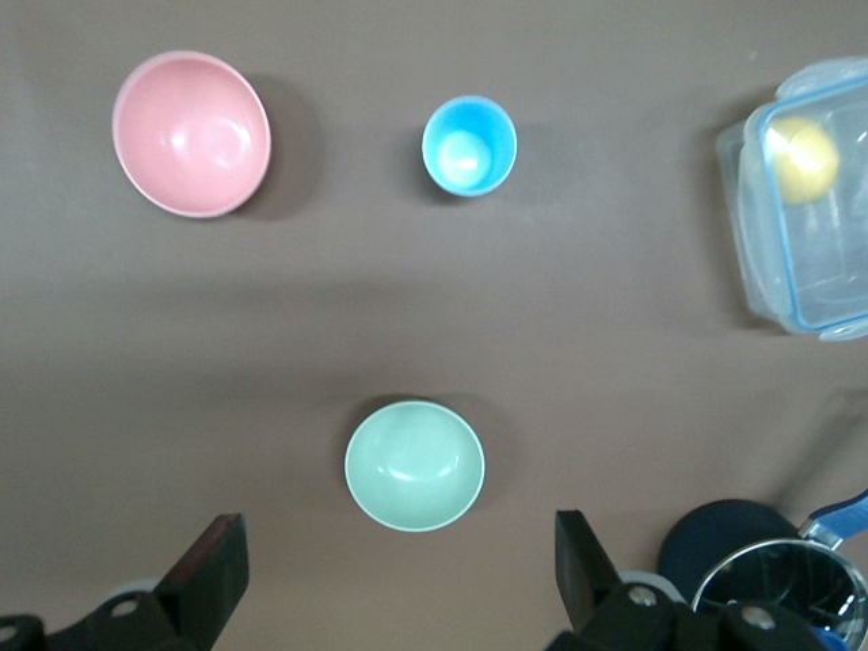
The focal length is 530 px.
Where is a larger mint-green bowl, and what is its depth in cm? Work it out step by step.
Position in the image: (414, 464)
Endpoints: (345, 465), (484, 465)
Span in pixels = 484 - 345 = 139 px
Physical span ≈ 14.2 cm
Depth = focal length × physical span / span in pixels = 530 × 14.2 / 139 = 54.1 cm
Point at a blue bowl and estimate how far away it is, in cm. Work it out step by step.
Position in the image: (468, 139)
Endpoints: (469, 96), (469, 195)
Span in pixels = 195 - 96 = 99 px
Physical span ≈ 8.5 cm
Depth = focal length × physical span / span in pixels = 530 × 8.5 / 99 = 45.5 cm
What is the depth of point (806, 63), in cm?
49.0
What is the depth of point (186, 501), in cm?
57.3
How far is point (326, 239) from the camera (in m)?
0.519
